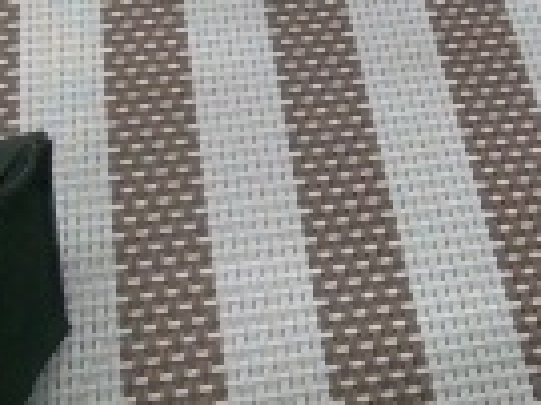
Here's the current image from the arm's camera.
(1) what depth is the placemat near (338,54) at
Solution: 118 mm.
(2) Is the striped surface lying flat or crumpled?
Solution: Lying flat
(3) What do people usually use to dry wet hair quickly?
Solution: A hair dryer
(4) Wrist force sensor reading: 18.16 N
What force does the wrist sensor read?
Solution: 18.16 N
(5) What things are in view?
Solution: A striped woven mat and a dark object
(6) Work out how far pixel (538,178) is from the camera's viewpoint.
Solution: 110 mm.
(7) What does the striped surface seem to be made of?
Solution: It seems to be made of a woven material.
